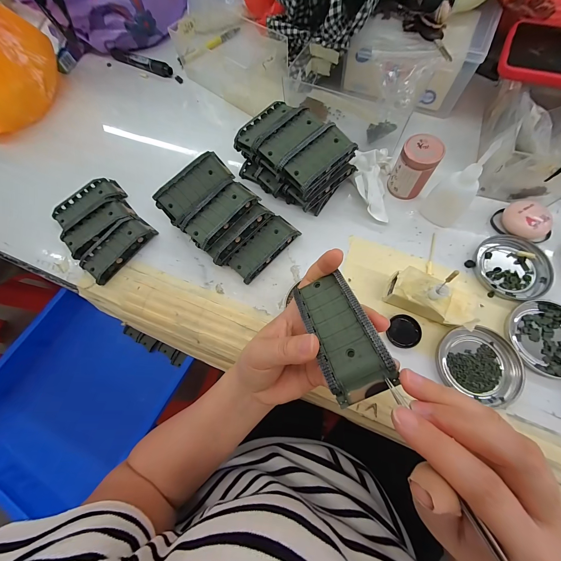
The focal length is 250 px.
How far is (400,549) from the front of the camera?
0.22m

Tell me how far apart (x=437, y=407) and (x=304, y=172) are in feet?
0.85

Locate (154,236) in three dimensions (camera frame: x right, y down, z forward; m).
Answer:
(-0.173, -0.060, 0.349)

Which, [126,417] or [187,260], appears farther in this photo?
[126,417]

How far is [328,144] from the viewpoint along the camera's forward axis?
0.30m

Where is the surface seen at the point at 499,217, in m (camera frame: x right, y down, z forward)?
(0.274, -0.079, 0.318)

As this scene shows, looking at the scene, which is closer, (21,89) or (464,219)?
(464,219)

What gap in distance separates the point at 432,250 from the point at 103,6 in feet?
2.19

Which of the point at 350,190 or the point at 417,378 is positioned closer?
the point at 417,378

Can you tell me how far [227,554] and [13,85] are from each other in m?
0.66

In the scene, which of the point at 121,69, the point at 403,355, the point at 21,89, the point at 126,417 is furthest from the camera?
the point at 126,417

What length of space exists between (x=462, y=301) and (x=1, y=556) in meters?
0.42

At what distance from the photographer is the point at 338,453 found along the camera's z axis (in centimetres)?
34.6

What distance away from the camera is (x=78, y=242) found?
0.35 m

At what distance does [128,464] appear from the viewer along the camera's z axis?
0.938 feet

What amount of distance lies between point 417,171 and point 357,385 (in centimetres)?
26.3

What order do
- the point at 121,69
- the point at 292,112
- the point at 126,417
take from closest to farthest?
the point at 292,112
the point at 121,69
the point at 126,417

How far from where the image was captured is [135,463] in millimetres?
284

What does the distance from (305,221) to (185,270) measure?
17.3cm

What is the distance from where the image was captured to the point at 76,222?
0.35m

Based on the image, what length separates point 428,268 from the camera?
30.6 centimetres

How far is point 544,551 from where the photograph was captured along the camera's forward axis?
112 millimetres

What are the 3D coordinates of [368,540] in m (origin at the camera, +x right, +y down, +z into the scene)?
(0.075, 0.221, 0.216)
